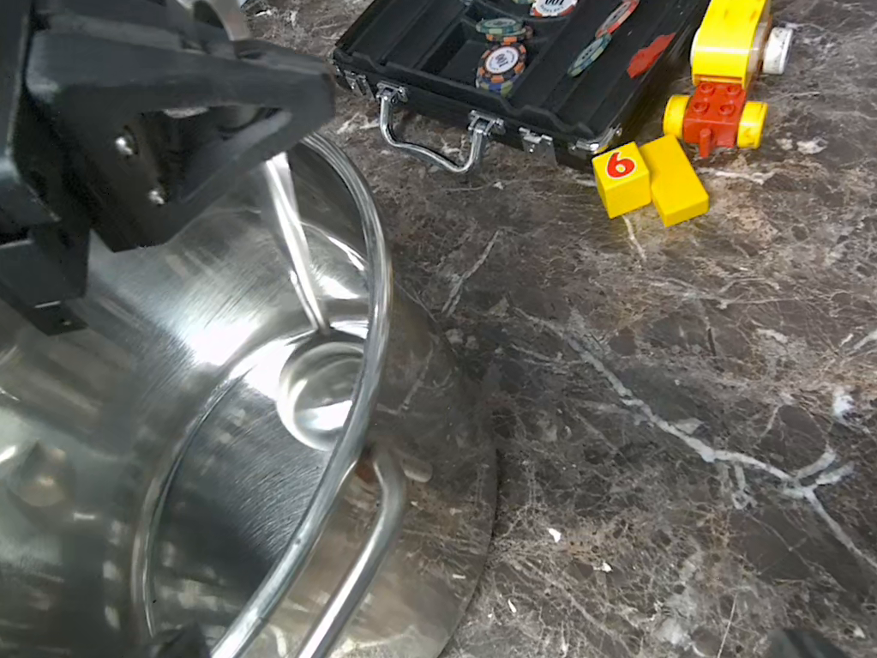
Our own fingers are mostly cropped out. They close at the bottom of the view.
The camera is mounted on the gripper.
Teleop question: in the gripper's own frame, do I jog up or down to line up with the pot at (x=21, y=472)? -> Shift down.
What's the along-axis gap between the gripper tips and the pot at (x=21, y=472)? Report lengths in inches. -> About 6.9 inches, forward only.
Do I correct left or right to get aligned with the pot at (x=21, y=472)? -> The pot at (x=21, y=472)? left.
